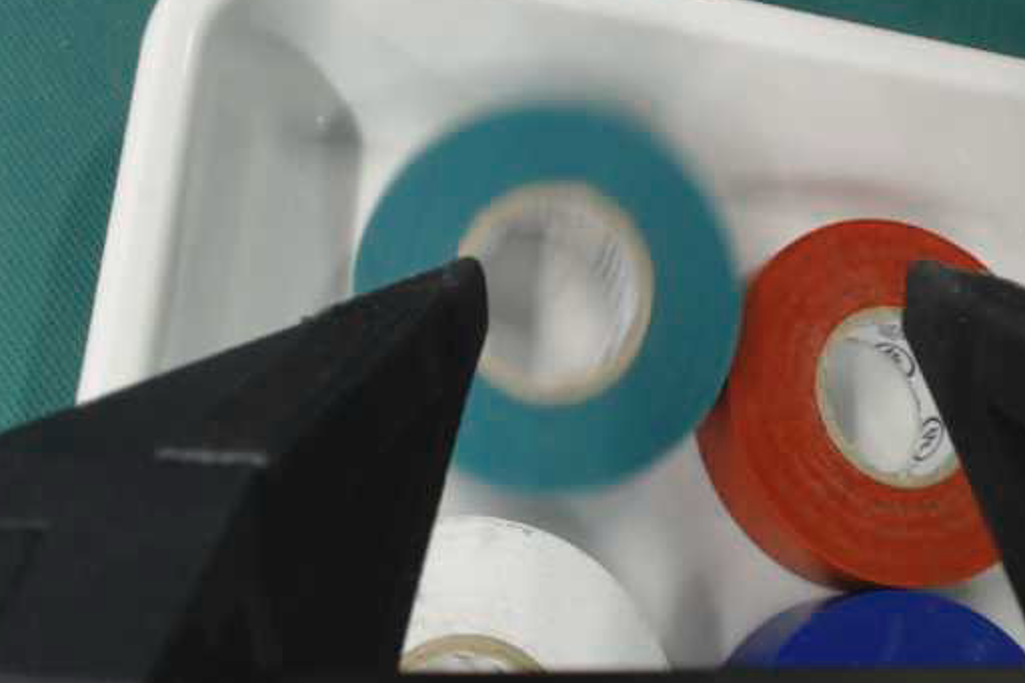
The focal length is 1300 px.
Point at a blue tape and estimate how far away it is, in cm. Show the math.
Position in the image: (891, 627)
Edges: (755, 628), (999, 628)
Size in the image = 999 − 755 = 244 px
Actual size ≈ 4.7 cm
Distance = focal length × actual size / size in the image = 1300 × 4.7 / 244 = 25.0 cm
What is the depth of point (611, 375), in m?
0.235
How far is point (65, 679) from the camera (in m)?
0.078
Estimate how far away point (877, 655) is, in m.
0.242
